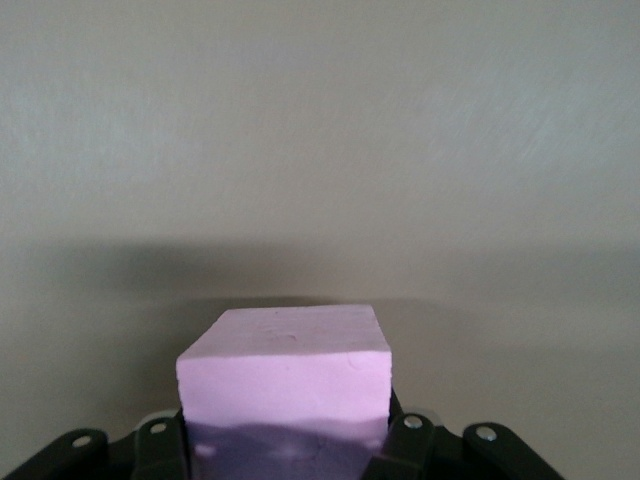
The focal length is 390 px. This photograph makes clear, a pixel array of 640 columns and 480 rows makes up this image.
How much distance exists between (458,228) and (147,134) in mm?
182

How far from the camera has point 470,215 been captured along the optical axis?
0.21 metres

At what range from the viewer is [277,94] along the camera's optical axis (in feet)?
0.69

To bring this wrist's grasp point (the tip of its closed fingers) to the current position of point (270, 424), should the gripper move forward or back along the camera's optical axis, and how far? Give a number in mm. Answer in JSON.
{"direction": "back", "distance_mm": 56}

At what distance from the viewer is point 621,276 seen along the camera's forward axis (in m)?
0.21

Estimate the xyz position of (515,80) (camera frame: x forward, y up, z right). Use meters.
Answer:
(0.202, 0.085, 0.102)

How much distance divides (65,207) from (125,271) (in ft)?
0.17

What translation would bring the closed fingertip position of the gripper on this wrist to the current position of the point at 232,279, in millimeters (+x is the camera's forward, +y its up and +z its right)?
(60, 38, -41)

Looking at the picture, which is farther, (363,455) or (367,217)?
(367,217)

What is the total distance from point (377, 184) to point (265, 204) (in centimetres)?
6.3

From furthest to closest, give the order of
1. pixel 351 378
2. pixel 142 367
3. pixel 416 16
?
pixel 142 367 > pixel 416 16 > pixel 351 378

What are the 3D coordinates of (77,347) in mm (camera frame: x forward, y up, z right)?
(237, -65, -151)

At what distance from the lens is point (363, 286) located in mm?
221

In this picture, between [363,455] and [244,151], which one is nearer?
[363,455]

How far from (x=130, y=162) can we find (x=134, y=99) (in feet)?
0.12

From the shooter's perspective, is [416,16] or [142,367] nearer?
[416,16]

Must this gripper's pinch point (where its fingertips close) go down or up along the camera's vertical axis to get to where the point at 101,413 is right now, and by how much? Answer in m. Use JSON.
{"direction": "down", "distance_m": 0.049}

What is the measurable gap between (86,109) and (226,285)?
12.7 cm

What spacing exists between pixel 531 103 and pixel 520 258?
0.274 feet

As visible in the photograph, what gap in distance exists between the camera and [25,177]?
0.737 ft

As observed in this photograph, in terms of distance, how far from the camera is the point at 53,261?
231mm

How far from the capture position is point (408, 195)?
213mm

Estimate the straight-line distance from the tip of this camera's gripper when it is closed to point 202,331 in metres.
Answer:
0.09

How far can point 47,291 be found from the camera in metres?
0.23

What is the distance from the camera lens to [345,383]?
0.347 feet

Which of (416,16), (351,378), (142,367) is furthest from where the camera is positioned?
(142,367)

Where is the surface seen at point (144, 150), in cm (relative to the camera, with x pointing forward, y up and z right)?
(21.8, 5.2, -10.1)
